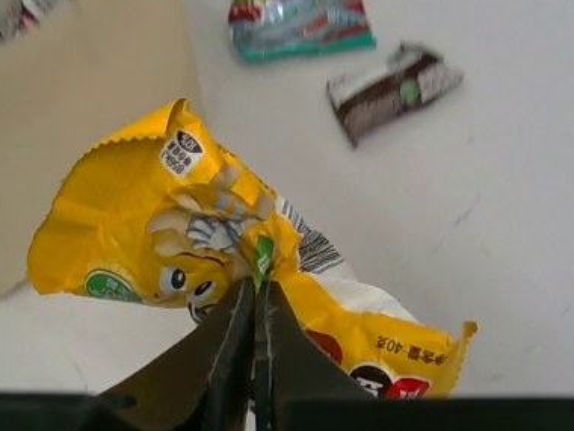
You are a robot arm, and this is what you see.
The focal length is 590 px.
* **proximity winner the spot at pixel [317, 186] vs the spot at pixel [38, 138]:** the spot at pixel [38, 138]
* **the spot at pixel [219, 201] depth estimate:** 138 millimetres
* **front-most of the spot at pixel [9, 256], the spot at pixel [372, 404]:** the spot at pixel [372, 404]
